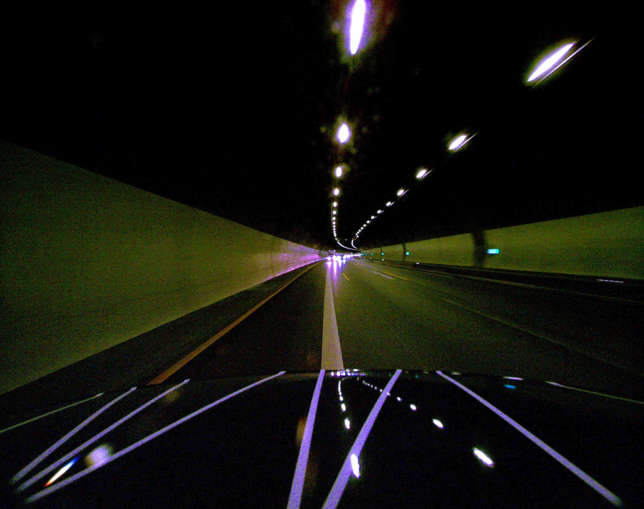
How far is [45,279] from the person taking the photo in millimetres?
3271

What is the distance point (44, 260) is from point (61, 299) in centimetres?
62

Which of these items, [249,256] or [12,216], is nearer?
[12,216]

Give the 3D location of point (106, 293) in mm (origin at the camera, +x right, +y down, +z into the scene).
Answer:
(-3965, 659, 4131)

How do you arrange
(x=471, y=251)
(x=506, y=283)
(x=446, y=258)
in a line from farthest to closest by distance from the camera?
(x=446, y=258) > (x=471, y=251) > (x=506, y=283)

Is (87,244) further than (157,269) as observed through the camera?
No

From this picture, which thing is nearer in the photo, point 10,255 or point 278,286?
point 10,255

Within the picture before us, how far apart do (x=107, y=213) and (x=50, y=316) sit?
6.01ft

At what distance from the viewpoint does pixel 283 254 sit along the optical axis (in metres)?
20.2

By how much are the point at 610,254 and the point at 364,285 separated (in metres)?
11.0

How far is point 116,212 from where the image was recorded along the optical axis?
425cm

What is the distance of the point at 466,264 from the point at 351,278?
41.5 feet

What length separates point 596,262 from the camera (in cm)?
1064

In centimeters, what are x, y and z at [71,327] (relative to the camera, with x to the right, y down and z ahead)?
(-390, 109, 351)

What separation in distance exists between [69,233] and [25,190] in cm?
78

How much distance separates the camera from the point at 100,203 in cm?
392

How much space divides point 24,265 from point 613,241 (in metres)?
18.4

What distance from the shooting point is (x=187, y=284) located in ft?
21.4

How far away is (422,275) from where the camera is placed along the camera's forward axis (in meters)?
14.7

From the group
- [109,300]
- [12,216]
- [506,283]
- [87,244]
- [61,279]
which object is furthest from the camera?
[506,283]

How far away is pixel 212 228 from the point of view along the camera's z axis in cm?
771

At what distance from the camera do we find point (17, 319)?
293cm

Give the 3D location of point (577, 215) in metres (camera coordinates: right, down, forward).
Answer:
(12.75, -2.06, 11.34)
